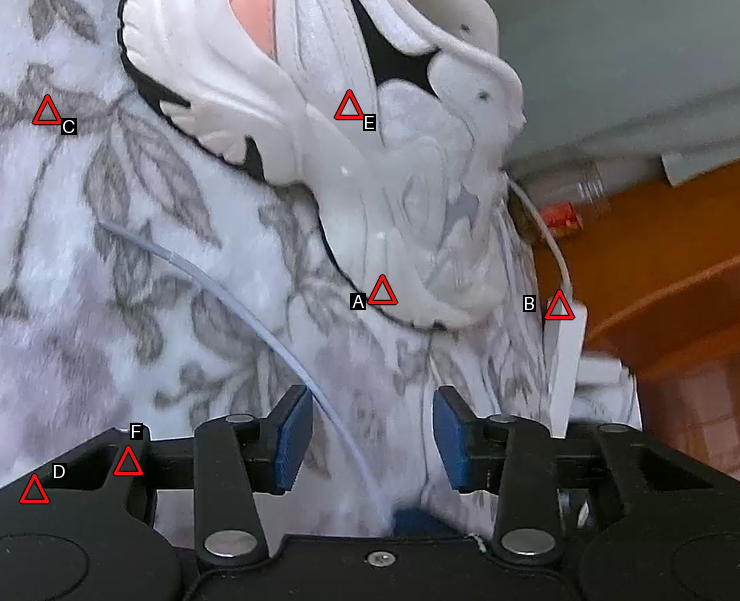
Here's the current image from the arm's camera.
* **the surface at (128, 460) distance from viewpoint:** 8 cm
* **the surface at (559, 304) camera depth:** 48 cm
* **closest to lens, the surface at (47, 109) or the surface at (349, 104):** the surface at (47, 109)
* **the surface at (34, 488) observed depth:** 7 cm
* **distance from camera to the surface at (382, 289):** 24 cm
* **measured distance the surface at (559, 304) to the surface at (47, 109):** 46 cm
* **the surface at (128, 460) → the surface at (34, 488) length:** 2 cm
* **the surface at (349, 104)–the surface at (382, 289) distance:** 10 cm
